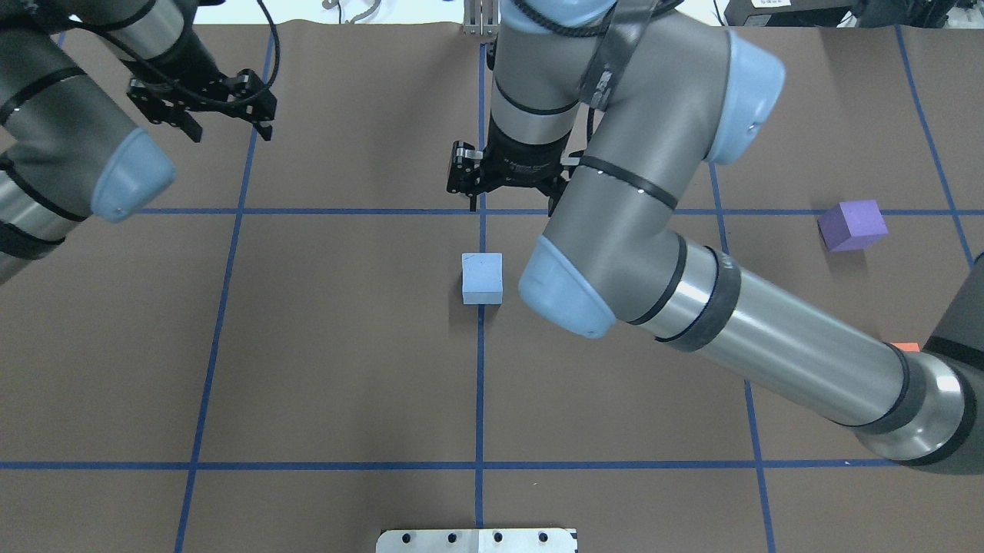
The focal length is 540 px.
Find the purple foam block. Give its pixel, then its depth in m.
(849, 224), 0.835 m
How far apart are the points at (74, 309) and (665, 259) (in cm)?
89.3
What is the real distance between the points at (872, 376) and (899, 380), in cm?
2.7
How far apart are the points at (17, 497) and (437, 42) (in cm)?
96.8
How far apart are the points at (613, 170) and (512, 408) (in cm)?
51.2
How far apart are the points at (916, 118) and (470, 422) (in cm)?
96.6
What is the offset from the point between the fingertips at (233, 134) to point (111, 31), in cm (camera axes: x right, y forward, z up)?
-0.5, -21.0, 3.5
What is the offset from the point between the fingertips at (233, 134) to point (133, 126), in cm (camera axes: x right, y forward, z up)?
2.6, -22.7, -5.4
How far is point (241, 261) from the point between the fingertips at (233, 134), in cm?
24.9
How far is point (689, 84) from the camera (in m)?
0.338
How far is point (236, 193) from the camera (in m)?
0.901
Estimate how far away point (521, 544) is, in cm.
70.8
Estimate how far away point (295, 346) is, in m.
0.817
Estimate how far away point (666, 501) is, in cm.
74.2
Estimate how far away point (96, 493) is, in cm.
73.7
